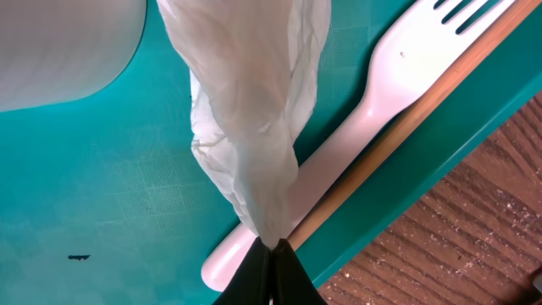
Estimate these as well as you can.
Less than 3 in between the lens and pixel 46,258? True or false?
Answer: false
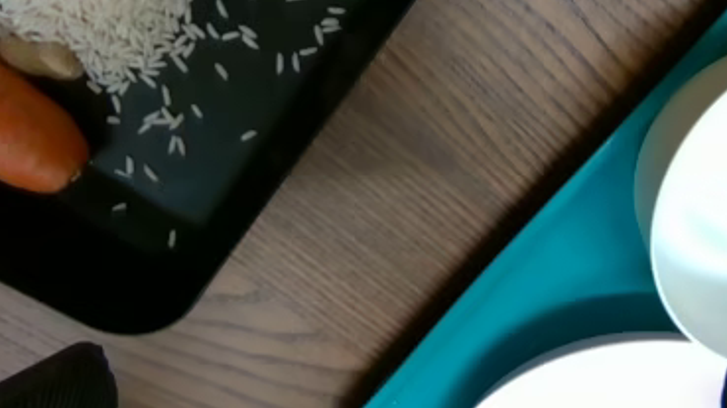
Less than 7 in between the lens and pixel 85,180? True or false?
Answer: false
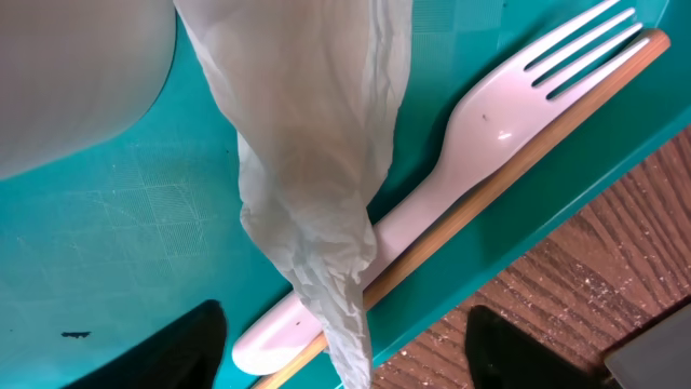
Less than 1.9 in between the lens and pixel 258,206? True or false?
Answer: false
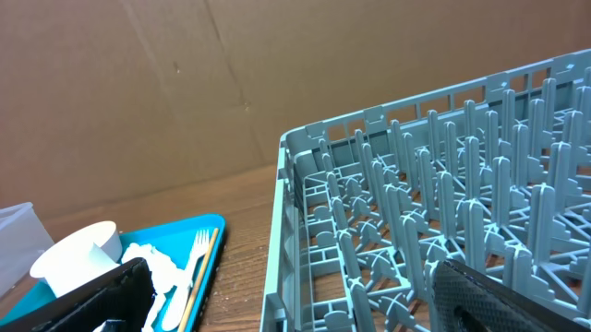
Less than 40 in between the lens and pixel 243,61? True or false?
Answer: true
